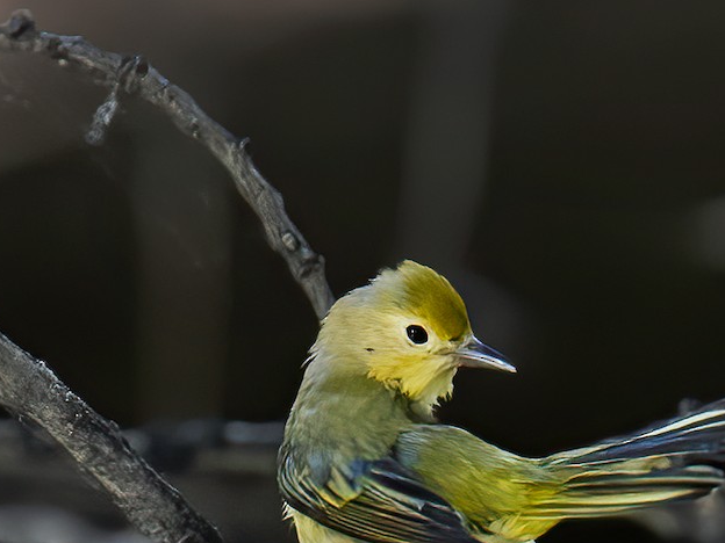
<question>In this picture, how far from the camera is the small yellow bird at (450, 482)? Answer in cm. No need to be exact.</question>
<answer>37</answer>
